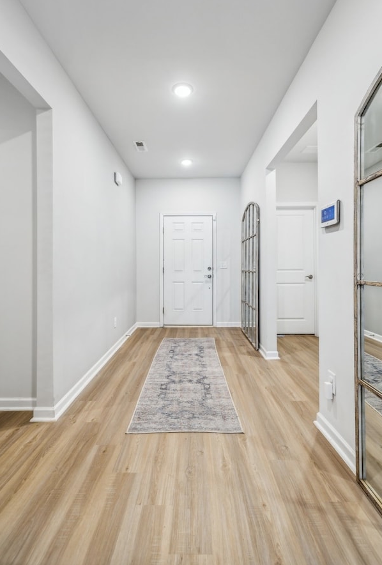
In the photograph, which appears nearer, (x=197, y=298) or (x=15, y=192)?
(x=15, y=192)

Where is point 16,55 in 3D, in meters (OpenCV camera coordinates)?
(-0.98, -1.27, 1.62)

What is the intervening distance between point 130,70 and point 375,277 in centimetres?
228

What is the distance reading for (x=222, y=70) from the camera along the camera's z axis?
2.25 metres

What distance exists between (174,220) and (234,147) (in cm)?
172

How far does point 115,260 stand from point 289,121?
2543mm

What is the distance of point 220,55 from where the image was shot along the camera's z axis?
2.08m

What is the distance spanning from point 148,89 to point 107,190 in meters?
1.27

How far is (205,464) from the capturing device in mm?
1606

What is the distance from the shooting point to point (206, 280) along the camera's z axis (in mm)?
5144

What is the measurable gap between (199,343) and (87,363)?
168cm

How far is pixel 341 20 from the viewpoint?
157cm

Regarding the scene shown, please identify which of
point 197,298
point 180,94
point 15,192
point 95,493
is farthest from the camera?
point 197,298

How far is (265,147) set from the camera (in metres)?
3.27

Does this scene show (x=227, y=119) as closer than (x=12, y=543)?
No

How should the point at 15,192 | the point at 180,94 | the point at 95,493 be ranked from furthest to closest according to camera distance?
the point at 180,94, the point at 15,192, the point at 95,493

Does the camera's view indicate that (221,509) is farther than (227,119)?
No

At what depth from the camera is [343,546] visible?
3.69 feet

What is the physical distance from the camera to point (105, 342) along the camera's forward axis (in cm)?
336

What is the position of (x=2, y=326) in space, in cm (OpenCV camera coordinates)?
(-139, 32, 219)

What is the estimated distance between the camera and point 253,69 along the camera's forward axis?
223 cm

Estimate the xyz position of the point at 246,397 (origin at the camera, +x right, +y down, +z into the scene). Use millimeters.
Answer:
(454, 934, 2410)

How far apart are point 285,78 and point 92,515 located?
3.08m
